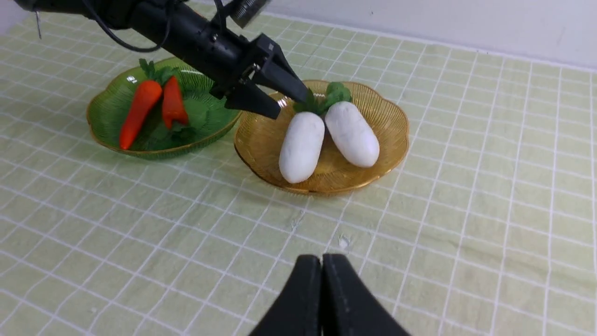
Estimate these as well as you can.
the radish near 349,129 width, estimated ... 54 millimetres
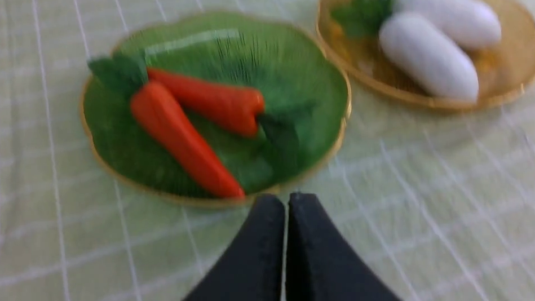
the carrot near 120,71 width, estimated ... 35 millimetres
